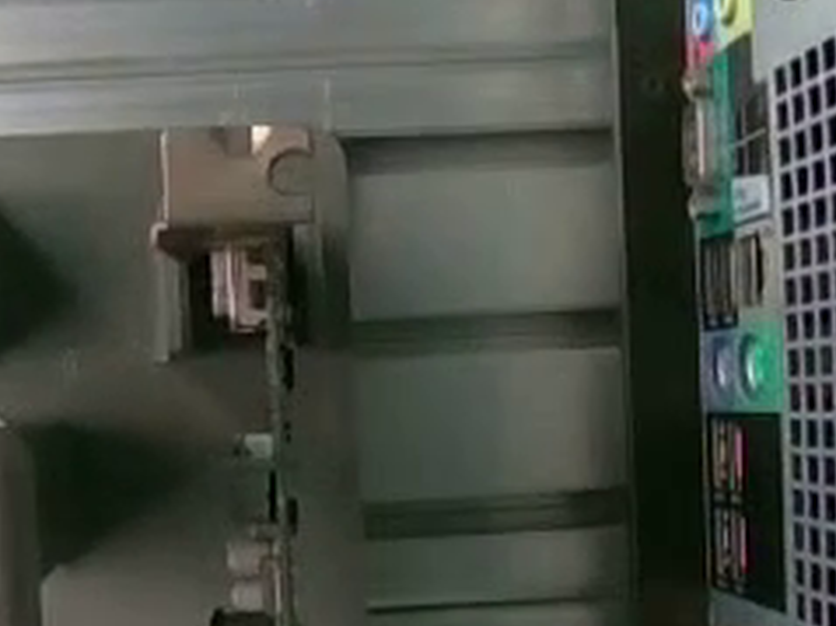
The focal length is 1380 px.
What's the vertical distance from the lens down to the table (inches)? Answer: Around 11.8 in
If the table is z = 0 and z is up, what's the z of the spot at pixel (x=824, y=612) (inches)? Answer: Around 2.7 in
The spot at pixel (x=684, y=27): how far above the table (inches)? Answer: Around 0.7 in
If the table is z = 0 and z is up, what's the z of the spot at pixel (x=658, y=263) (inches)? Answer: Around 0.6 in
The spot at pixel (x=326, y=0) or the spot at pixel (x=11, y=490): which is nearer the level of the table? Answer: The spot at pixel (x=326, y=0)
